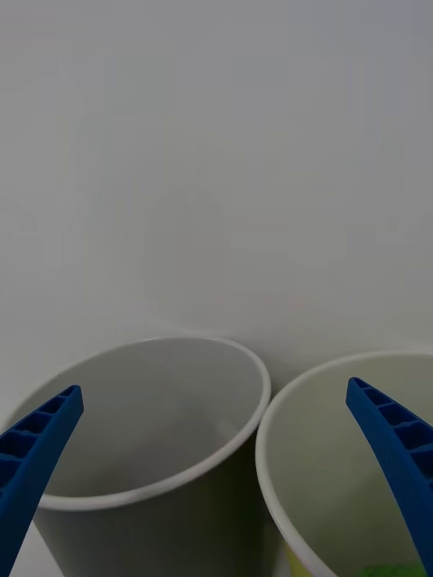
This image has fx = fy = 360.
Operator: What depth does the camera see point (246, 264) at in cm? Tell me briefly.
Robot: Close to 31 centimetres.
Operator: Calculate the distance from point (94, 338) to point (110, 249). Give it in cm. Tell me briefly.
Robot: roughly 12 centimetres
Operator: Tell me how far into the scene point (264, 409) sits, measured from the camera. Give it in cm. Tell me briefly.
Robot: Somewhere near 24 centimetres.
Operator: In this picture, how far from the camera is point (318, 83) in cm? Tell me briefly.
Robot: Around 25 centimetres.
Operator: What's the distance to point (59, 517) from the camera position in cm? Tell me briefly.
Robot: That's 19 centimetres.
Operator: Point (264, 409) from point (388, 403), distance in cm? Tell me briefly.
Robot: Just about 13 centimetres.
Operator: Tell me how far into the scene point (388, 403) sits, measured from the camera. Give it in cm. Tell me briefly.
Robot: Its depth is about 12 centimetres.
